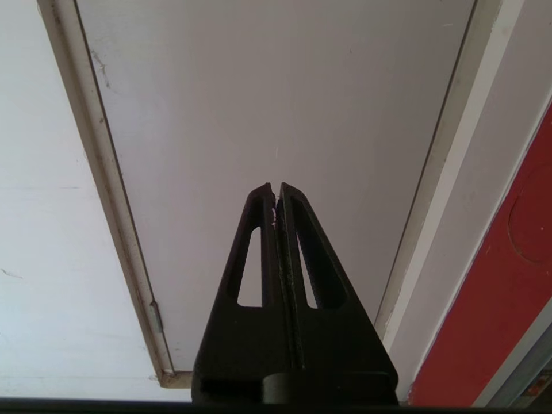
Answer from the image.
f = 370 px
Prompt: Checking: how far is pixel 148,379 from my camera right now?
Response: approx. 93.1 centimeters

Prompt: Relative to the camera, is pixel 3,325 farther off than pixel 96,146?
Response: yep

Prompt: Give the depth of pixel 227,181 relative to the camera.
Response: approx. 61.9 centimeters

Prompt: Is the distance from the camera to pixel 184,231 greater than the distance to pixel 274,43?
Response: yep

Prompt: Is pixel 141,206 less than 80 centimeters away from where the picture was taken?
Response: yep

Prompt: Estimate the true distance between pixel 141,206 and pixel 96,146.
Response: approx. 12.6 centimeters

